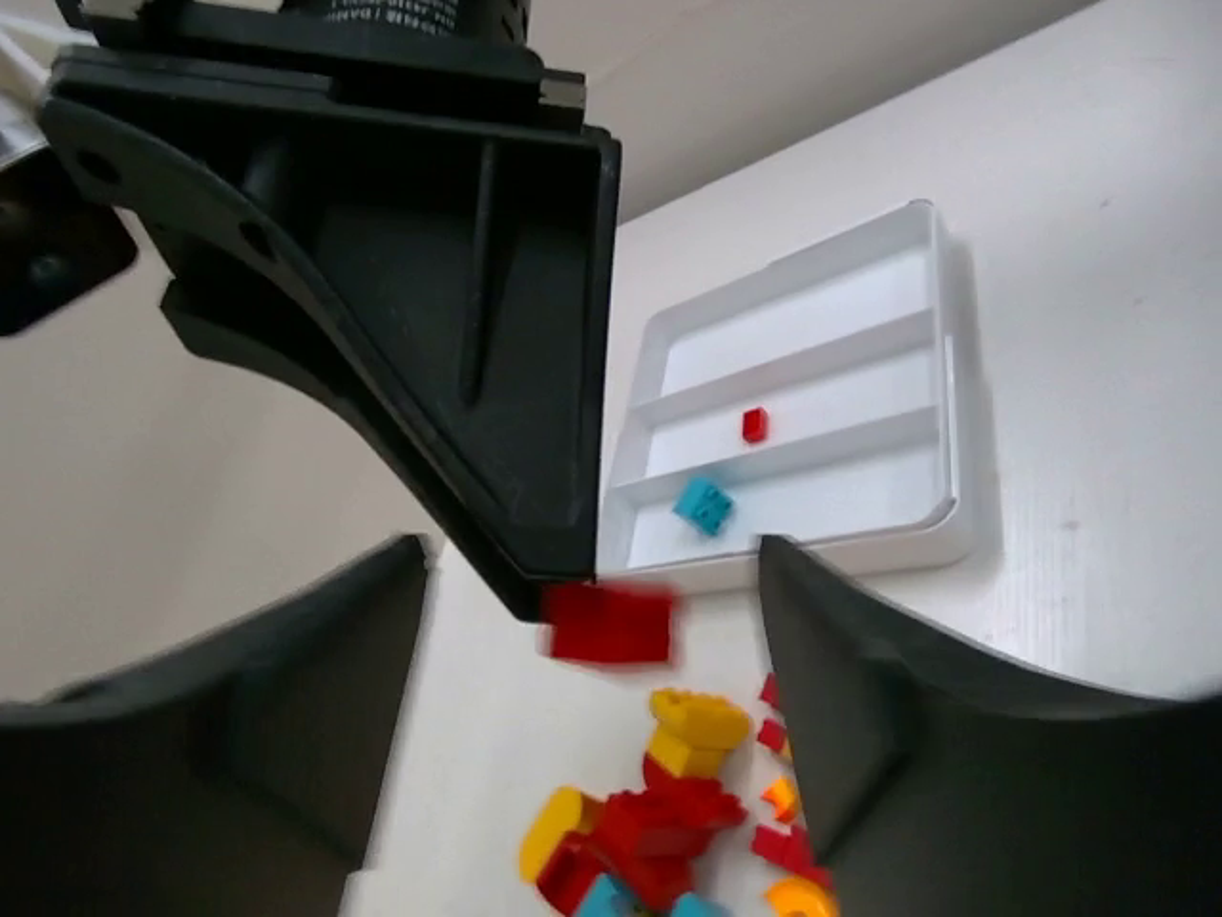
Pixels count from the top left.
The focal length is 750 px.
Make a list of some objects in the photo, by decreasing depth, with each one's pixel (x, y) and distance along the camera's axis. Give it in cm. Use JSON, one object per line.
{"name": "white divided tray", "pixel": [820, 386], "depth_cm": 55.6}
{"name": "blue block", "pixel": [701, 503], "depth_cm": 53.4}
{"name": "yellow block", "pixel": [566, 810], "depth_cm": 46.1}
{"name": "yellow block", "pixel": [701, 721], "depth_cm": 43.2}
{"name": "yellow block", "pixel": [680, 759], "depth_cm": 43.2}

